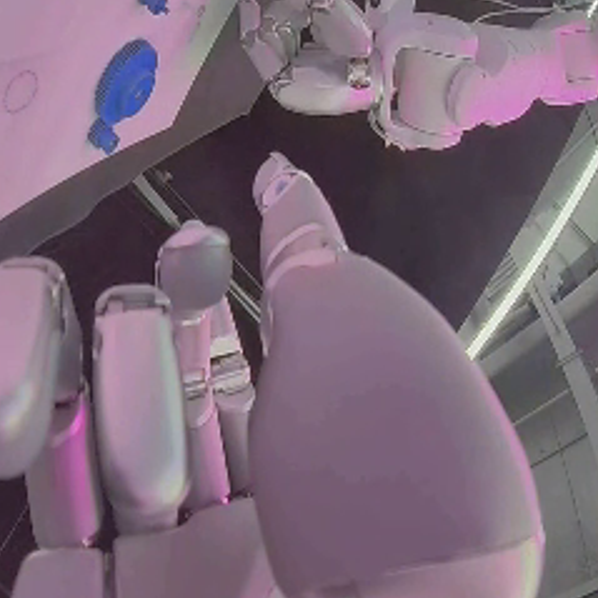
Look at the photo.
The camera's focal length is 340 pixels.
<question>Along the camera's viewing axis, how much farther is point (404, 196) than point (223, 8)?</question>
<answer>roughly 34.2in</answer>
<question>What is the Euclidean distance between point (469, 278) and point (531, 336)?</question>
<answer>roughly 86.9in</answer>
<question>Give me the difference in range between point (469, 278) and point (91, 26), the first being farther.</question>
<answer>roughly 44.7in</answer>
